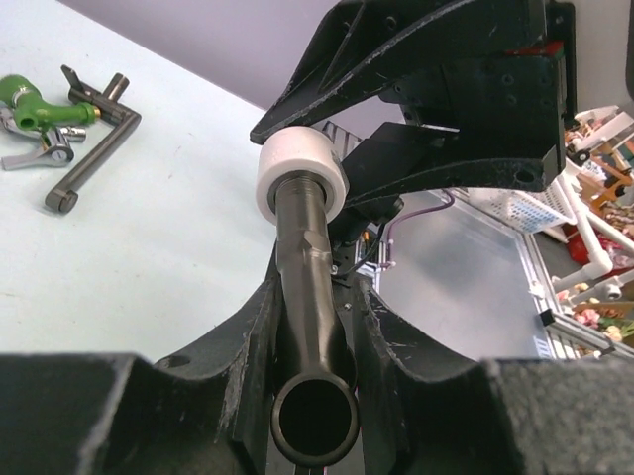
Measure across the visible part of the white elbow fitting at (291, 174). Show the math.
Physical span ≈ 3.5 cm
Opposite edges: (258, 176), (342, 172)
Span in pixels = √((342 − 258)² + (176 − 172)²) = 84 px
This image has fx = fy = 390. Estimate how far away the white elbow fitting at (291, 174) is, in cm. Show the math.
Distance from the camera = focal length × physical span / span in pixels = 390 × 3.5 / 84 = 16.2 cm
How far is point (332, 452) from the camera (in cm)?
9.6
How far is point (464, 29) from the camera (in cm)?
13.9
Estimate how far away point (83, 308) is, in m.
0.368
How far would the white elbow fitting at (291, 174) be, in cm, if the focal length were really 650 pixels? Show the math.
Distance from the camera = focal length × physical span / span in pixels = 650 × 3.5 / 84 = 27.1 cm
